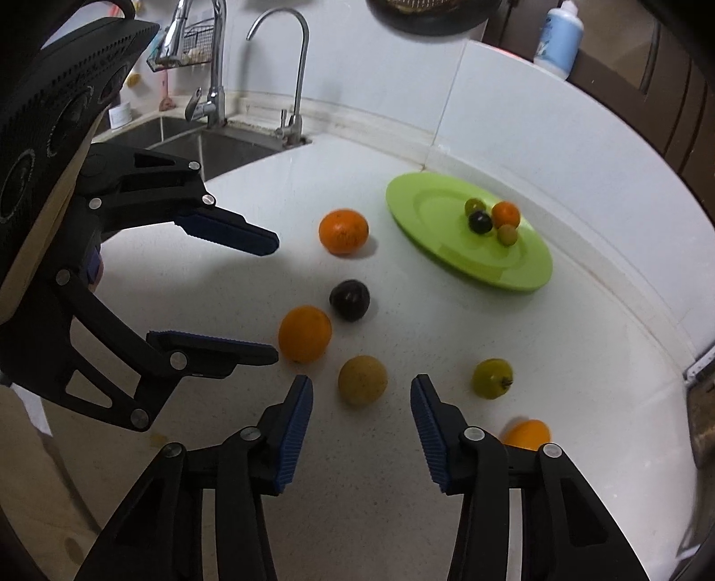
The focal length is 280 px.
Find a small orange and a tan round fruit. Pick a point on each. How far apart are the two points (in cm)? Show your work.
Small orange: at (306, 330), depth ≈ 15.1 cm
Tan round fruit: at (363, 376), depth ≈ 14.5 cm
Gap across the image ≈ 4.0 cm
Depth gap = 15.1 - 14.5 = 0.6 cm
Total distance = √(gap across the image² + depth gap²) = √(4.0² + 0.6²) = 4.0 cm
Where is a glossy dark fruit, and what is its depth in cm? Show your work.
Pixel: (351, 295)
Opposite edges: (337, 285), (365, 313)
Span in pixels = √((365 - 337)² + (313 - 285)²) = 40 px
Real span ≈ 2.6 cm
Depth = focal length · real span / span in pixels = 280 · 2.6 / 40 = 18.2 cm
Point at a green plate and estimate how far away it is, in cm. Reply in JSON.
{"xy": [425, 202], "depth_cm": 31.0}
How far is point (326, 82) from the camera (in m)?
0.389
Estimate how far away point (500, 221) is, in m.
0.298
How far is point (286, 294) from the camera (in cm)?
19.6
